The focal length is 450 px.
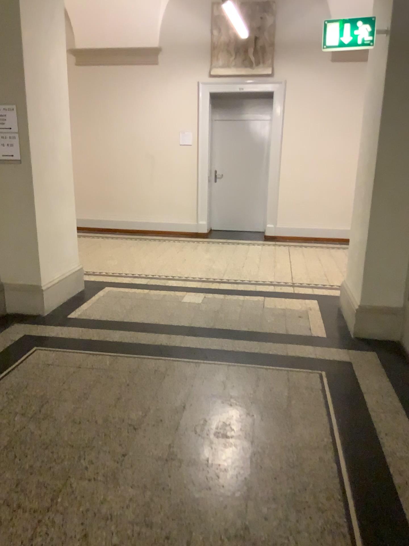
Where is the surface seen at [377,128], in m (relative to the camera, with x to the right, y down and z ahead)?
(1.25, -1.00, 3.25)

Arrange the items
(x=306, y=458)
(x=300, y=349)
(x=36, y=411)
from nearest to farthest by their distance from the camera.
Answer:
(x=306, y=458), (x=36, y=411), (x=300, y=349)

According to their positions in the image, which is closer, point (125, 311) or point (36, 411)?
point (36, 411)

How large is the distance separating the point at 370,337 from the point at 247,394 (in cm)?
138

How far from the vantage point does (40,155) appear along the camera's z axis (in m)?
3.85

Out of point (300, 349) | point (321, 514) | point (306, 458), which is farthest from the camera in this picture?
point (300, 349)

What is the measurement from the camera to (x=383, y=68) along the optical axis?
315cm

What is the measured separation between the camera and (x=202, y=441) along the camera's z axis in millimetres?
2289

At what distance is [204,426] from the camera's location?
7.91ft

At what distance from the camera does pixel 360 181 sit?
3.53 meters

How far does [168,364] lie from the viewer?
3105 millimetres

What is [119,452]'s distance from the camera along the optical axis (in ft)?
7.21

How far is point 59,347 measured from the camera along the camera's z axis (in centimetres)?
335

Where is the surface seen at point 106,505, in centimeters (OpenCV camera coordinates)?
(-40, 98, 186)

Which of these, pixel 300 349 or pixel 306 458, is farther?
pixel 300 349

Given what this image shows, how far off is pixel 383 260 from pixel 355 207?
0.47 metres

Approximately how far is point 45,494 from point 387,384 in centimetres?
209

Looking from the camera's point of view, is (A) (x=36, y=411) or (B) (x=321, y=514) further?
(A) (x=36, y=411)

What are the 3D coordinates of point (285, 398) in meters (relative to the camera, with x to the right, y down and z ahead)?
(0.49, 0.78, 2.69)

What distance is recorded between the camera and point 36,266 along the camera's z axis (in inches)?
153

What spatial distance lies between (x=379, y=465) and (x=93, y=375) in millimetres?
1751

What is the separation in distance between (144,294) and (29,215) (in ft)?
4.49

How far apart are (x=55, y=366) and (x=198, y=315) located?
4.62ft
